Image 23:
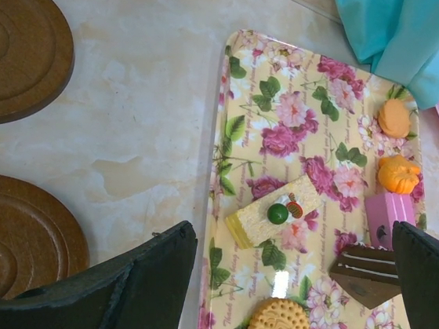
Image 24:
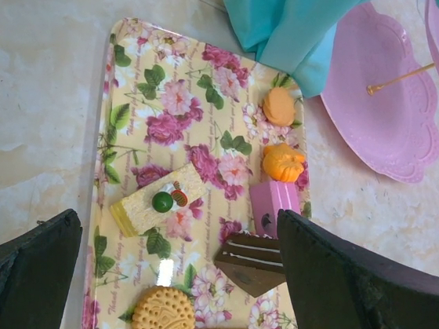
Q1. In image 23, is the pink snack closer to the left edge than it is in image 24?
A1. no

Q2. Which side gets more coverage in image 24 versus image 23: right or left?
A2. right

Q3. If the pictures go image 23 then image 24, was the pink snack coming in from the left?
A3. no

